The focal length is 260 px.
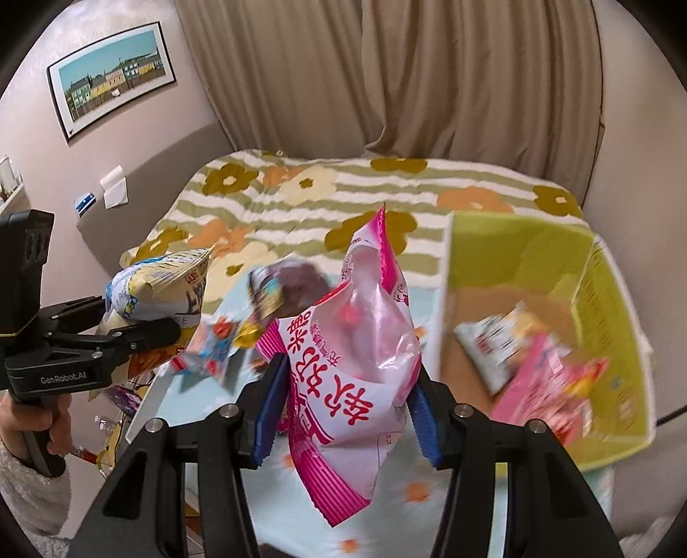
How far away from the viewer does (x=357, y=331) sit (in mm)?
95

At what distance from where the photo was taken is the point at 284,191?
43.58 inches

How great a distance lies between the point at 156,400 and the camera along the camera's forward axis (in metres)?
0.33

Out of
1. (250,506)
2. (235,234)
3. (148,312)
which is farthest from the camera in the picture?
(235,234)

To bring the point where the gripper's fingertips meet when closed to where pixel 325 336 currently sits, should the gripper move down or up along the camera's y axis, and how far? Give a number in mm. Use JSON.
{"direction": "up", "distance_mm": 21}

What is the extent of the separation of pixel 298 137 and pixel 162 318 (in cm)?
161.5

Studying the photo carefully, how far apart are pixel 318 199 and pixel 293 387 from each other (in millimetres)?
1008

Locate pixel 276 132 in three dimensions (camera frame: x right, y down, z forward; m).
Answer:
(-0.436, -1.031, 1.425)

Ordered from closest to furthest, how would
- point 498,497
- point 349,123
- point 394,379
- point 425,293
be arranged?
point 394,379
point 498,497
point 425,293
point 349,123

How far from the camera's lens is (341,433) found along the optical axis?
85 mm

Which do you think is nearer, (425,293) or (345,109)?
(425,293)

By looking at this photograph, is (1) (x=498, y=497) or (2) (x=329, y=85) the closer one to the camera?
(1) (x=498, y=497)

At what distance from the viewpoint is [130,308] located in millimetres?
120

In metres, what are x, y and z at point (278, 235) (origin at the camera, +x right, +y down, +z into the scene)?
(-0.235, -0.203, 0.893)

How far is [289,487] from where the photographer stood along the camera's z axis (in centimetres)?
24.4

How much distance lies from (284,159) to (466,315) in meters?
1.44

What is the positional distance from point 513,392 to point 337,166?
1.18 metres

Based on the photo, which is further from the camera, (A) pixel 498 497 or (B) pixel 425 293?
(B) pixel 425 293

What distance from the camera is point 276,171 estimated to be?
49.99 inches

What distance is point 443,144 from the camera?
1.15m

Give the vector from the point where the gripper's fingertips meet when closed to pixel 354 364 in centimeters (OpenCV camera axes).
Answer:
(0.2, -1.2, -4.1)

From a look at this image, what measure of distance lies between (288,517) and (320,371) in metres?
0.27

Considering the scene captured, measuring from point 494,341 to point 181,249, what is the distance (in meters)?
0.96

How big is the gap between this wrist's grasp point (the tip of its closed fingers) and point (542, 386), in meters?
0.22

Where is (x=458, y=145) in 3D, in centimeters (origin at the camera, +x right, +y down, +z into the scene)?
(56.7, -74.2, 108.8)

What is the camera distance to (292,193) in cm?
108.1

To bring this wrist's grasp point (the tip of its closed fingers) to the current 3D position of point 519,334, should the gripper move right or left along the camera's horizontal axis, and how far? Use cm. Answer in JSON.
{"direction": "right", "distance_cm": 19.2}
